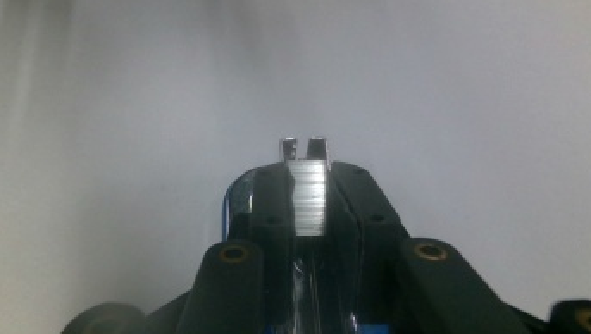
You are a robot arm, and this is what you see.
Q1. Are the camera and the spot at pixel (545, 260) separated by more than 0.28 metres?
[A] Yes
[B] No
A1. B

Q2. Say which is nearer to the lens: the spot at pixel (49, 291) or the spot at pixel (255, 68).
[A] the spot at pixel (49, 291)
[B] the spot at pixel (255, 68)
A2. A

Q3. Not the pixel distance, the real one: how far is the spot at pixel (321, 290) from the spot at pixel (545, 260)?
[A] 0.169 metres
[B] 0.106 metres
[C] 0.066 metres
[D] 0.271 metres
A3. B

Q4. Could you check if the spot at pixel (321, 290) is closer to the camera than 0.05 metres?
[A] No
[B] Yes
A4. A

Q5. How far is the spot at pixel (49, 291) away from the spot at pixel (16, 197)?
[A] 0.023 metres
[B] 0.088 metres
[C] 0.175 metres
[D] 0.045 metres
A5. D

